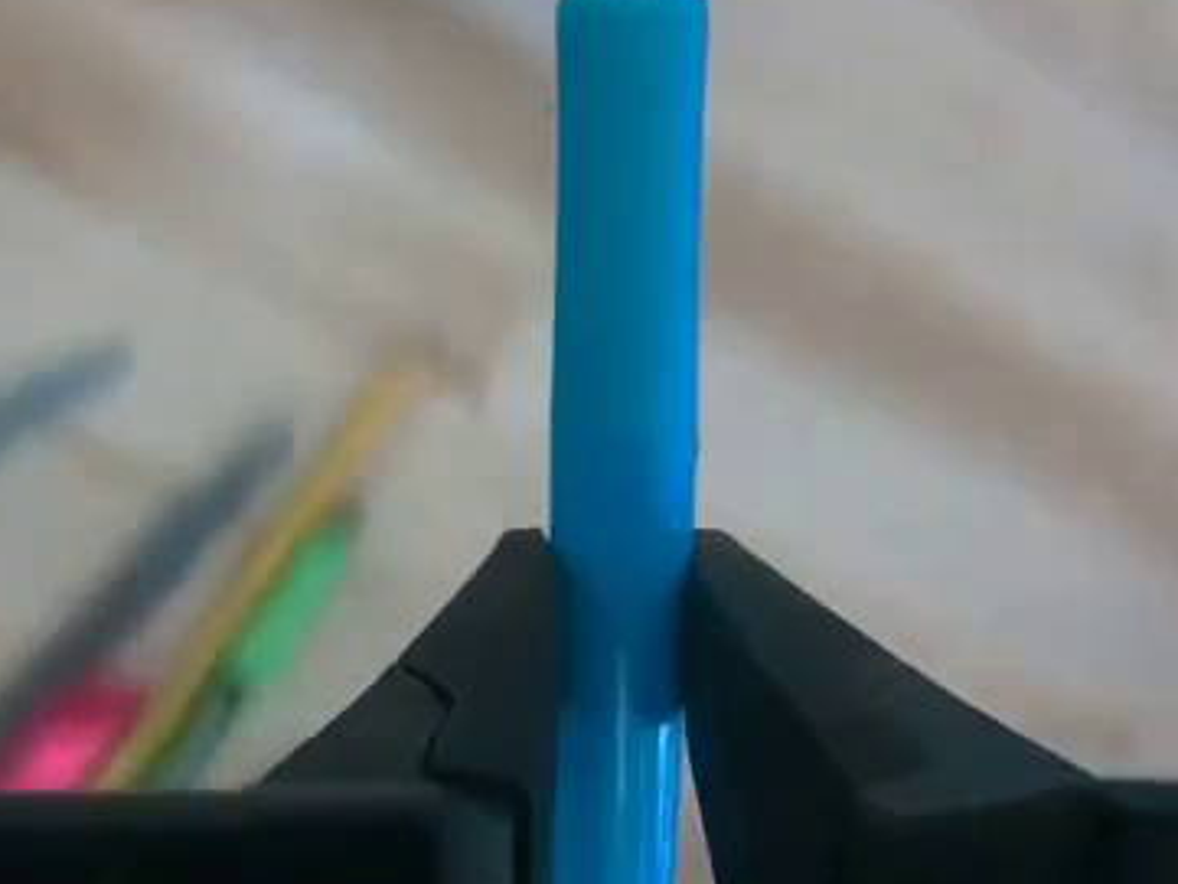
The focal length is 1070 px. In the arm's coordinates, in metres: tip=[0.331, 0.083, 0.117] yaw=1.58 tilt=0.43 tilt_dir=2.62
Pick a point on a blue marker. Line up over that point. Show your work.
Blue marker: at (628, 24)
Going straight down, the gripper lands at: (414, 479)
Offset right in the image ≈ -0.005 m, after correcting for the viewing angle (in raw pixels, the point is right of the landing spot)
Offset up in the image ≈ 0.049 m
Image right, in the arm's axes = (cos(yaw), sin(yaw)) = (cos(1.58), sin(1.58)) = (-0.009, 1.000)
Image up, in the arm's axes = (-sin(yaw), cos(yaw)) = (-1.000, -0.009)
Move = offset right × image right + offset up × image up = -0.005 × (-0.009, 1.000) + 0.049 × (-1.000, -0.009) = (-0.049, -0.005) m
New position = tip + move = (0.331, 0.083) + (-0.049, -0.005) = (0.282, 0.078) m
Distance to move = √((-0.049)² + (-0.005)²) = 0.049 m
Lined up before the move (within 0.02 m)? 0.049 ≥ 0.02, so no
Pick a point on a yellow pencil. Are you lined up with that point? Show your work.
Yellow pencil: at (396, 386)
Going straight down, the gripper lands at: (414, 479)
Offset right in the image ≈ -0.005 m
Offset up in the image ≈ 0.021 m
Image right, in the arm's axes = (cos(yaw), sin(yaw)) = (cos(1.58), sin(1.58)) = (-0.009, 1.000)
Image up, in the arm's axes = (-sin(yaw), cos(yaw)) = (-1.000, -0.009)
Move = offset right × image right + offset up × image up = -0.005 × (-0.009, 1.000) + 0.021 × (-1.000, -0.009) = (-0.021, -0.005) m
New position = tip + move = (0.331, 0.083) + (-0.021, -0.005) = (0.310, 0.078) m
Distance to move = √((-0.021)² + (-0.005)²) = 0.022 m
Lined up (within 0.02 m)? 0.022 ≥ 0.02, so no
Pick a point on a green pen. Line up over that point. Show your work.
Green pen: at (265, 647)
Going straight down, the gripper lands at: (414, 479)
Offset right in the image ≈ -0.033 m
Offset up in the image ≈ -0.035 m
Image right, in the arm's axes = (cos(yaw), sin(yaw)) = (cos(1.58), sin(1.58)) = (-0.009, 1.000)
Image up, in the arm's axes = (-sin(yaw), cos(yaw)) = (-1.000, -0.009)
Move = offset right × image right + offset up × image up = -0.033 × (-0.009, 1.000) + (-0.035) × (-1.000, -0.009) = (0.035, -0.033) m
New position = tip + move = (0.331, 0.083) + (0.035, -0.033) = (0.366, 0.050) m
Distance to move = √(0.035² + (-0.033)²) = 0.048 m
Lined up before the move (within 0.02 m)? 0.048 ≥ 0.02, so no
